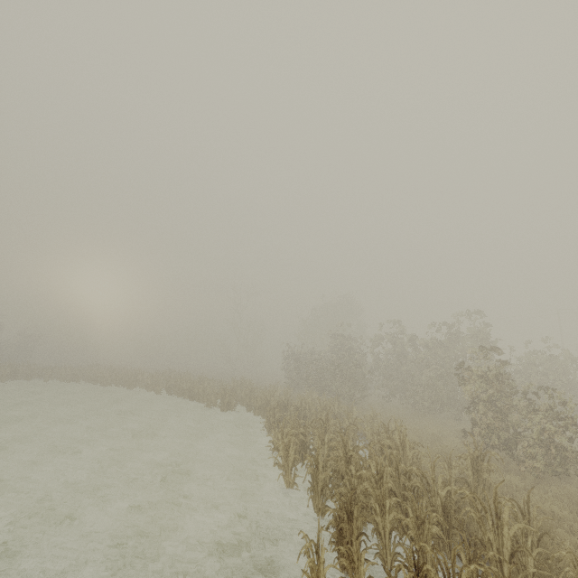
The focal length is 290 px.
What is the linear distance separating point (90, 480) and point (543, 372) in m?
23.1

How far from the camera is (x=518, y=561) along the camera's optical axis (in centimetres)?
489

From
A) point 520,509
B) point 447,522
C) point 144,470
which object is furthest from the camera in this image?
point 144,470

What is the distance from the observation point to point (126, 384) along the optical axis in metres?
27.0

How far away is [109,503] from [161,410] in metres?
13.9

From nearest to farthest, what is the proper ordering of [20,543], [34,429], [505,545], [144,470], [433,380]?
[505,545]
[20,543]
[144,470]
[34,429]
[433,380]

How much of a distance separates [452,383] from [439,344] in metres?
2.56

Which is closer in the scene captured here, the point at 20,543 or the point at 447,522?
the point at 447,522

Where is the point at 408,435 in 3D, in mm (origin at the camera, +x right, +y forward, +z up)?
(5402, 13047, -6625)

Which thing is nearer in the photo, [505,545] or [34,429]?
[505,545]

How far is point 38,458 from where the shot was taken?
37.0 ft

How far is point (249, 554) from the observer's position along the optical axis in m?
6.39

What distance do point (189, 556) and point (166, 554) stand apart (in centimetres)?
51

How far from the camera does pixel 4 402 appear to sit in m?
20.9

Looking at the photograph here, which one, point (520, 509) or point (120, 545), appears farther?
point (120, 545)

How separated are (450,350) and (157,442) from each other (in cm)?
1841

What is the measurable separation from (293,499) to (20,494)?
26.6 feet

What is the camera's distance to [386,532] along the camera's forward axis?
5.71 metres

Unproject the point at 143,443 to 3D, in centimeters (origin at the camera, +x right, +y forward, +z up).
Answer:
(-692, 1370, -734)

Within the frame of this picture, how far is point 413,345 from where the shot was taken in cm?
2245

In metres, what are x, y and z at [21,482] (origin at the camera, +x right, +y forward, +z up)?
(-8.58, 9.26, -6.21)
